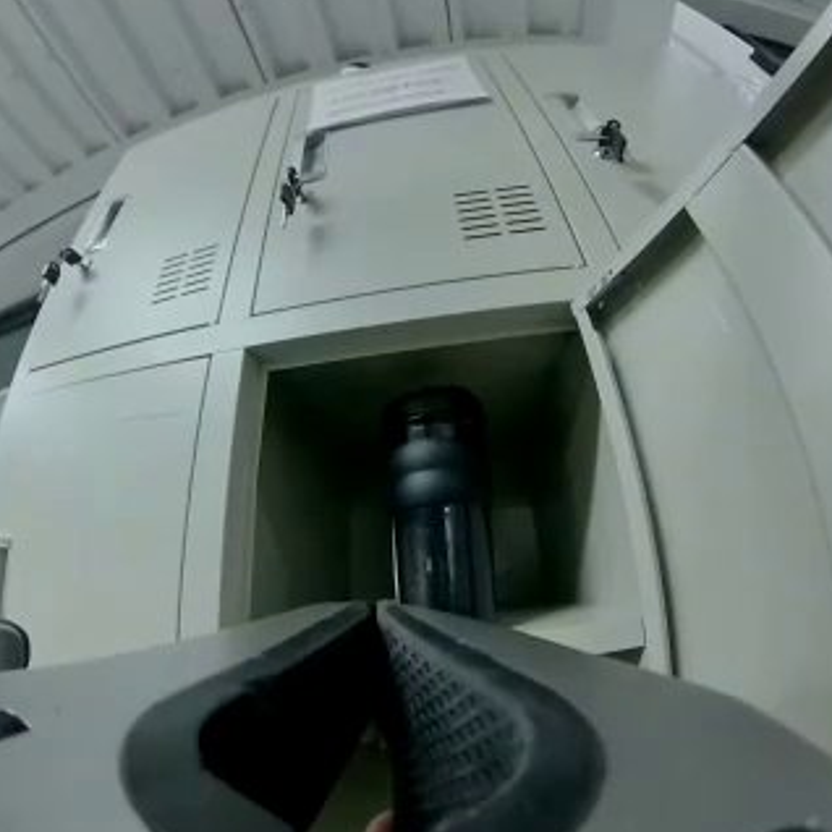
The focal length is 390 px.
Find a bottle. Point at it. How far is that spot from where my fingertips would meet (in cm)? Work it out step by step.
Where the fingertips would meet: at (348, 590), depth ≈ 10.7 cm
Bottle: at (440, 503), depth ≈ 29.6 cm
Forward = object depth − fingertip depth = 29.6 − 10.7 = 18.9 cm
Right of the fingertips ≈ 5.9 cm
Down from the fingertips ≈ 2.3 cm
Straight-line distance = √(forward² + right² + down²) = √(18.9² + 5.9² + 2.3²) = 19.9 cm
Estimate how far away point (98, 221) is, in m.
0.47
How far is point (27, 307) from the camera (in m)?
1.92
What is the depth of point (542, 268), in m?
0.27
